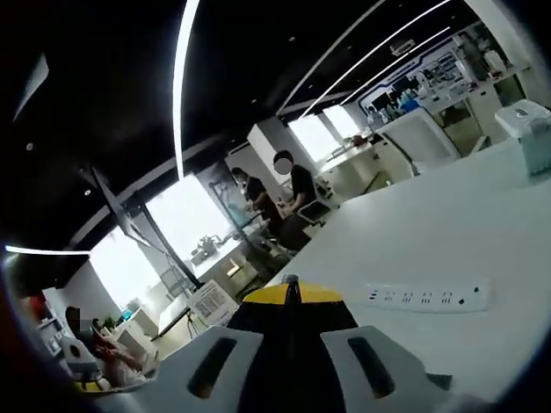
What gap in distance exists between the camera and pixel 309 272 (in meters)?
0.611

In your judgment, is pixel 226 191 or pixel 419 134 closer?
pixel 419 134

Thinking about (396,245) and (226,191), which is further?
(226,191)

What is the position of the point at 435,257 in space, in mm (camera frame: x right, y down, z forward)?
(335, 115, 274)

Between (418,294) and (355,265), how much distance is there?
238 millimetres

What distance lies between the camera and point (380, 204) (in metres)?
0.683

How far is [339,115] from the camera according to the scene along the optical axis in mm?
5282

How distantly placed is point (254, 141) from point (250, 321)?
15.933ft

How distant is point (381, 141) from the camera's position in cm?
210.0

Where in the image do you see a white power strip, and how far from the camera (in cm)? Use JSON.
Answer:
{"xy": [424, 297], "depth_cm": 22.6}

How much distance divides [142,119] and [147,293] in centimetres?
359.6

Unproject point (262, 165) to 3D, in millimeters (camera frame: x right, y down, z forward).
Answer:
(-366, -1117, 5009)

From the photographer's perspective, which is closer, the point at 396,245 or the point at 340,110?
the point at 396,245

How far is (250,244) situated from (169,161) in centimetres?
269.3

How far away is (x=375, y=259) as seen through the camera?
434mm

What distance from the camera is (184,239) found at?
401.0cm

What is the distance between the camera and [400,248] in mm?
394

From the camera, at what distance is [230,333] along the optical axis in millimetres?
58
